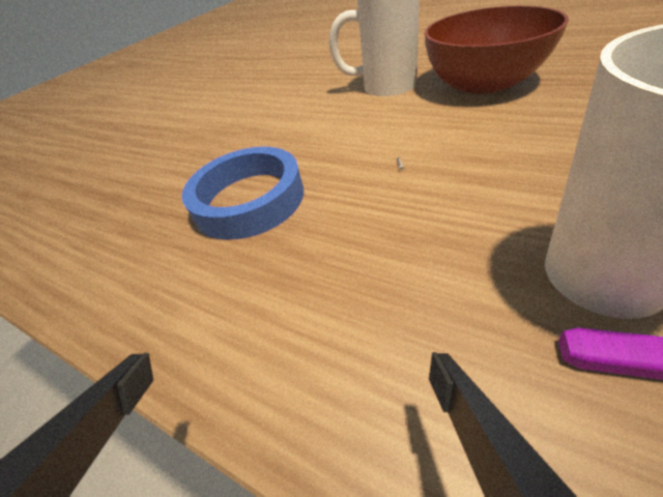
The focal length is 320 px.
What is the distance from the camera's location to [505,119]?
311 millimetres

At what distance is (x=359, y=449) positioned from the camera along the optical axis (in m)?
0.143

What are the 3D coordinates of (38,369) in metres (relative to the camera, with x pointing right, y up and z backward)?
(-1.184, -0.488, -1.312)

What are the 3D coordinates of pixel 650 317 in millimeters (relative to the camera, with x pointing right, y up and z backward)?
(159, -34, -162)

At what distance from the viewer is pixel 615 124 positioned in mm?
113

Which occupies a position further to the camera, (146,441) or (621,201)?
(146,441)

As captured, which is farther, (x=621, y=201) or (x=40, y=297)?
(x=40, y=297)

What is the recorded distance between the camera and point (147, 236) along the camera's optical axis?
275 millimetres

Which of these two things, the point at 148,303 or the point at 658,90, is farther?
the point at 148,303

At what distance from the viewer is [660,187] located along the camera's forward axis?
11.0cm

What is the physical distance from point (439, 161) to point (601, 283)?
16.2 centimetres

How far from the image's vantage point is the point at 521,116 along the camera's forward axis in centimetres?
31.0

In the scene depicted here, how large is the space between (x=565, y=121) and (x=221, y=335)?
338 millimetres

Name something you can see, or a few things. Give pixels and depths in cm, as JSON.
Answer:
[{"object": "bowl", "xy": [493, 60], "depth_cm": 29.9}, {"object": "plug", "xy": [613, 352], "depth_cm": 14.2}, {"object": "bolt", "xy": [401, 166], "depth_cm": 27.6}, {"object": "mug", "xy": [382, 45], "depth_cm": 35.2}, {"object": "cup", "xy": [616, 187], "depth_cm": 12.2}]

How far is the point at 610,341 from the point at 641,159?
0.082m

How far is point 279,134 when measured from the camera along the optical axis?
36.8 cm

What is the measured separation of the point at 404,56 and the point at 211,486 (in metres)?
1.149

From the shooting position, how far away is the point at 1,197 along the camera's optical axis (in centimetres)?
37.1
